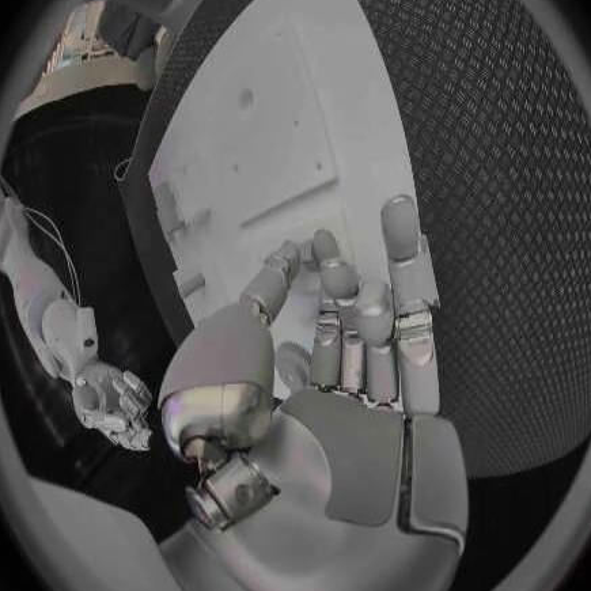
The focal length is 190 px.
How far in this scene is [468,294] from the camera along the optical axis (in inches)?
4.07

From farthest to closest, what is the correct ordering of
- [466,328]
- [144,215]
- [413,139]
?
[144,215], [466,328], [413,139]

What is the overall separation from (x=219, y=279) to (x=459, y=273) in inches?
10.18

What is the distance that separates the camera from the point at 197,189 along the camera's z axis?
0.627 feet

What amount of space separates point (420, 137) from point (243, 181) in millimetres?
143

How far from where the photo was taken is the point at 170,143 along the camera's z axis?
0.644 feet

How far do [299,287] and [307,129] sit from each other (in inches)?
4.08

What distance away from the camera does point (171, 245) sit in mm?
294

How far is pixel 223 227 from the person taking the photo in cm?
19.6

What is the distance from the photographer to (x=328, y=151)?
0.355 feet

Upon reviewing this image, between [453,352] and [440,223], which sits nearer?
[440,223]

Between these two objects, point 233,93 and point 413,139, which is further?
point 233,93

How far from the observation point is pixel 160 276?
0.404m

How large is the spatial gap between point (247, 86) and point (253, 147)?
45 millimetres

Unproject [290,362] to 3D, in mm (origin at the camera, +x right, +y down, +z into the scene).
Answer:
(-7, 63, 217)

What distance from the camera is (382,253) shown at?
0.124m

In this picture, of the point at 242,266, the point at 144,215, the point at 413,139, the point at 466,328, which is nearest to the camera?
the point at 413,139

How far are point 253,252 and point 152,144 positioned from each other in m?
0.292

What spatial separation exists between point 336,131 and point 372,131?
0.082ft

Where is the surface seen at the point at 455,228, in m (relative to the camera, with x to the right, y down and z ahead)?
(0.108, -0.035, 0.094)

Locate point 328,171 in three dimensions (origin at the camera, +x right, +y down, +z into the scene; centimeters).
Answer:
(2.1, -6.7, 11.4)

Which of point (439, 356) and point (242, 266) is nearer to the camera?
point (439, 356)

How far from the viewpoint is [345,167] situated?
0.113m
